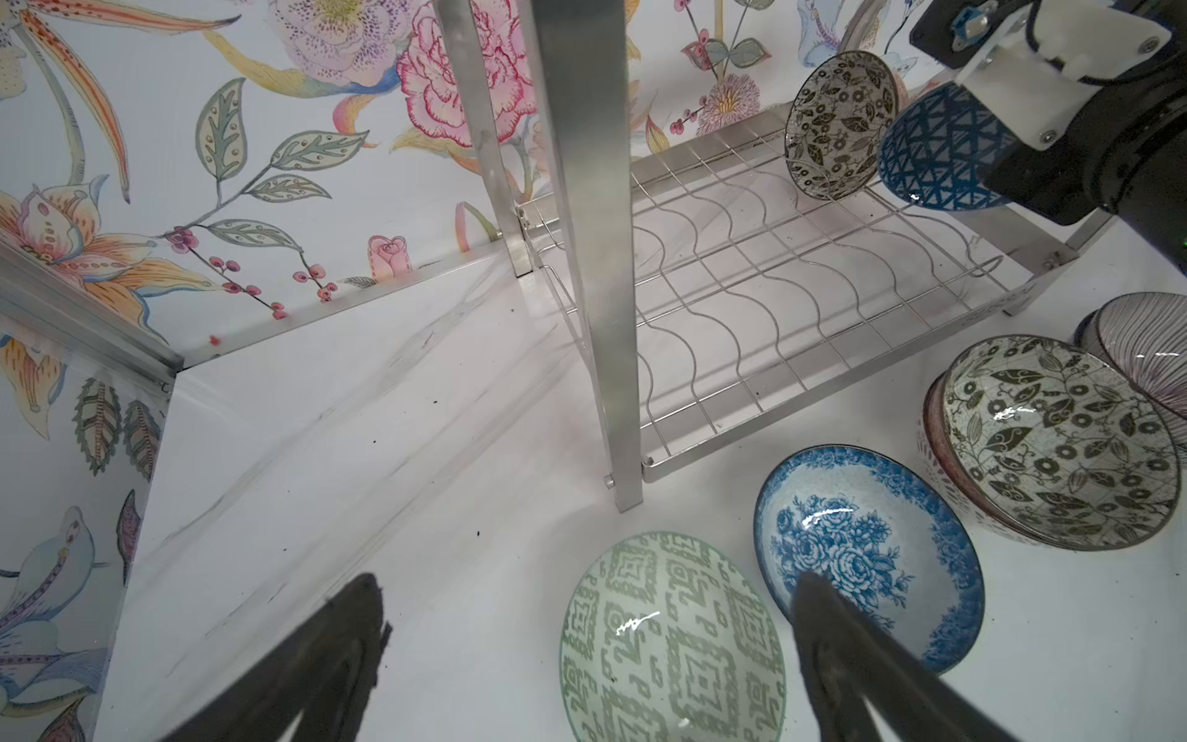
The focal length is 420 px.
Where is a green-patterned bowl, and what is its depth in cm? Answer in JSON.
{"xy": [669, 640], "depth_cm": 26.9}
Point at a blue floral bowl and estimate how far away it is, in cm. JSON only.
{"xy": [850, 519], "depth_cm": 28.6}
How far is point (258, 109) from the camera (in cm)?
36.0
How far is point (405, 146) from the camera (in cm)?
42.4
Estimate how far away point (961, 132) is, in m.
0.299
